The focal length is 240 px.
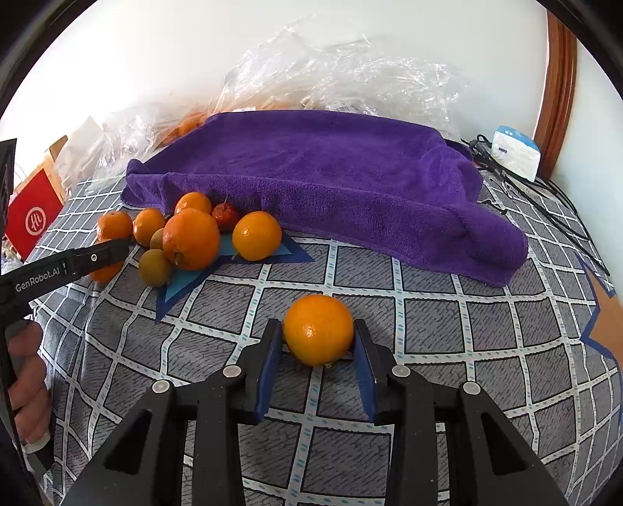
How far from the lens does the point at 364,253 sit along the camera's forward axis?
0.160m

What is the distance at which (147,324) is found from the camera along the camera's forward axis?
0.123m

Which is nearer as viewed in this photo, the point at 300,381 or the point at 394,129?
the point at 300,381

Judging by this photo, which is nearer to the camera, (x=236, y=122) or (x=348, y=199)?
(x=348, y=199)

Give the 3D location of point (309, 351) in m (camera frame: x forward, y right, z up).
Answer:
(0.098, -0.003, -0.037)

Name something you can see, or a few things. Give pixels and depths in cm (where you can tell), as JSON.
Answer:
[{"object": "smaller orange", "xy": [318, 329], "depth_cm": 9.9}, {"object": "purple towel", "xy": [331, 167], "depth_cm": 22.9}, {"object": "red box", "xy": [35, 218]}]

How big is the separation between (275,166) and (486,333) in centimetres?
23.9

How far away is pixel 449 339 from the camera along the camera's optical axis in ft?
0.379

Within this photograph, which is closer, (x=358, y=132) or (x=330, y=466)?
(x=330, y=466)

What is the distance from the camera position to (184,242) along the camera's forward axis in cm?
13.4

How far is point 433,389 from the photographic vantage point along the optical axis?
0.219ft

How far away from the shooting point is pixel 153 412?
0.048m

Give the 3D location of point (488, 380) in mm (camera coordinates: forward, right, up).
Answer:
(96, 95, -64)

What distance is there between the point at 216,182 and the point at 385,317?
0.504ft

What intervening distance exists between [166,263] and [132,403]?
0.096 metres

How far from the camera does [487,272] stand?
132mm

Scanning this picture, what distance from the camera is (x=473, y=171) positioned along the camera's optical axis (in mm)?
179

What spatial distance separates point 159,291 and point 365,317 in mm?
138
